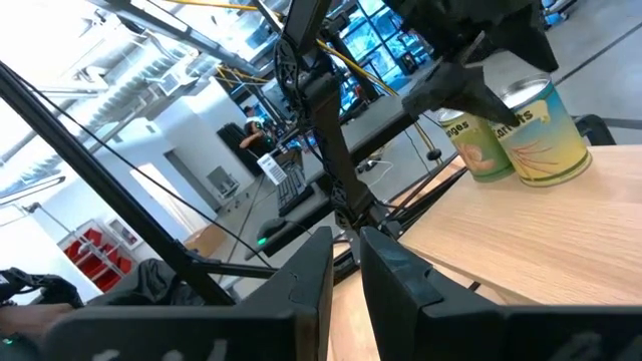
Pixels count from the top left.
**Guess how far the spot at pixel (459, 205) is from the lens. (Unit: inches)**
16.3 in

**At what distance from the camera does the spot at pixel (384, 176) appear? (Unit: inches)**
129.0 in

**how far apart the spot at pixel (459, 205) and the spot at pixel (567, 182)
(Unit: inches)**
4.6 in

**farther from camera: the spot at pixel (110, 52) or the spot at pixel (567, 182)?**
The spot at pixel (110, 52)

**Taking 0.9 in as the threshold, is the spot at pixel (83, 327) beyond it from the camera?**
Yes

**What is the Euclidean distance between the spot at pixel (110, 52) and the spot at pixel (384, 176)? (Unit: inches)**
136.9 in

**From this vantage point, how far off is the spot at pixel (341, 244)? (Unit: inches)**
34.2 in

